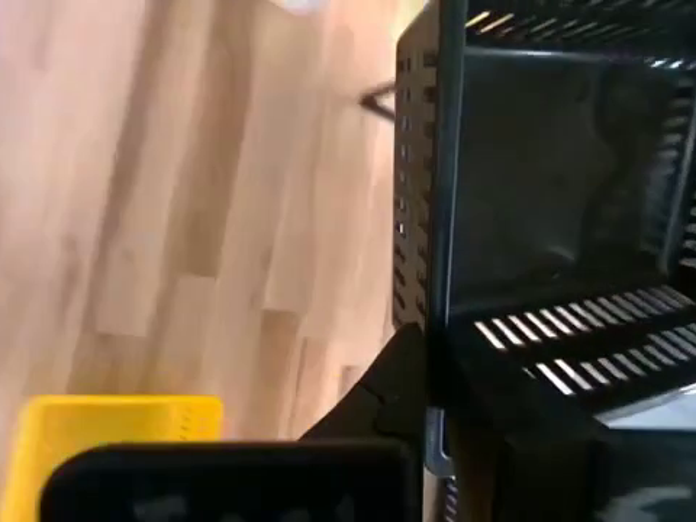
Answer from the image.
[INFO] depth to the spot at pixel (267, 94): 411 millimeters.
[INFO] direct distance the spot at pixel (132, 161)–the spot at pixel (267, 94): 126 millimeters.
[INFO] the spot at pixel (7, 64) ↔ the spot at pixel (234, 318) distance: 227 millimeters.
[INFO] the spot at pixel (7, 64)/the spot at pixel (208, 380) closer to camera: The spot at pixel (7, 64).
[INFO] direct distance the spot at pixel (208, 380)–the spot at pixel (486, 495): 357 millimeters.
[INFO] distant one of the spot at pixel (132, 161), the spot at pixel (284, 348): The spot at pixel (284, 348).
